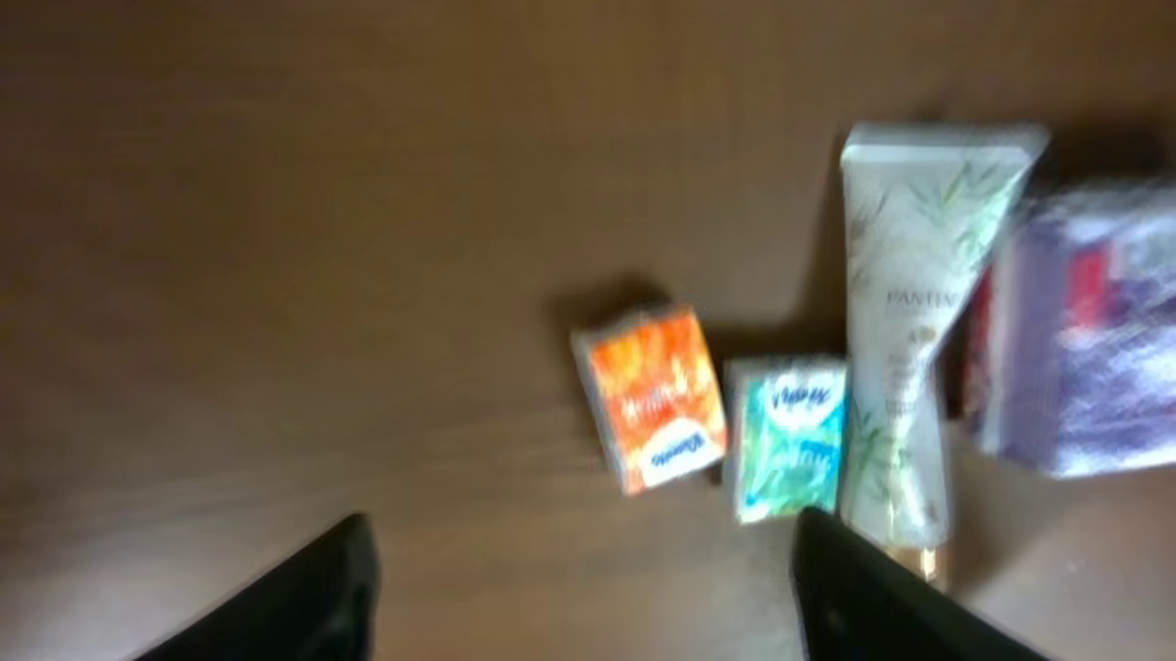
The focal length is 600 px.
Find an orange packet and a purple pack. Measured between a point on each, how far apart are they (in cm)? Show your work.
Orange packet: pixel (647, 369), depth ≈ 25.8 cm
Purple pack: pixel (1072, 347), depth ≈ 25.0 cm
Gap across the image ≈ 18.0 cm
Depth gap = 25.8 − 25.0 = 0.8 cm
Total distance = √(gap across the image² + depth gap²) = √(18.0² + 0.8²) = 18.0 cm
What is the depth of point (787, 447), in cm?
27.3
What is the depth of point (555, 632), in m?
0.313
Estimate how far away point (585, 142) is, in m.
0.258
